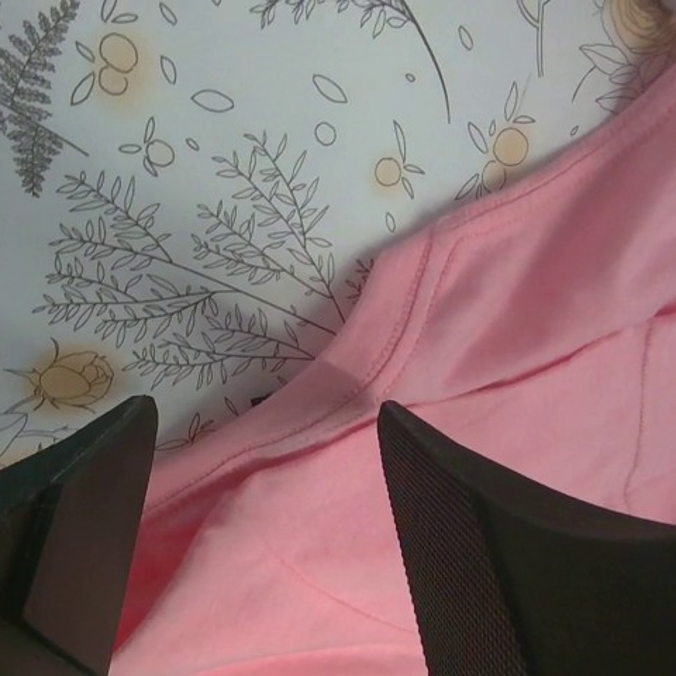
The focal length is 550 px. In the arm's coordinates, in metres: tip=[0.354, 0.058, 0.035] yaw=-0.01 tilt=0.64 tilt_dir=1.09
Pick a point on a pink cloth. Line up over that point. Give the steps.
Pink cloth: pixel (549, 324)
Spot straight below the gripper: (241, 382)
Offset right in the image ≈ 0.091 m
Offset up in the image ≈ 0.018 m
Image right, in the arm's axes = (cos(yaw), sin(yaw)) = (cos(-0.01), sin(-0.01)) = (1.000, -0.010)
Image up, in the arm's axes = (-sin(yaw), cos(yaw)) = (0.010, 1.000)
Move = offset right × image right + offset up × image up = 0.091 × (1.000, -0.010) + 0.018 × (0.010, 1.000) = (0.091, 0.017) m
Target = tip + move = (0.354, 0.058) + (0.091, 0.017) = (0.445, 0.075) m
Length of the move = √(0.091² + 0.017²) = 0.093 m
Lined up before the move (within 0.02 m)? 0.093 ≥ 0.02, so no
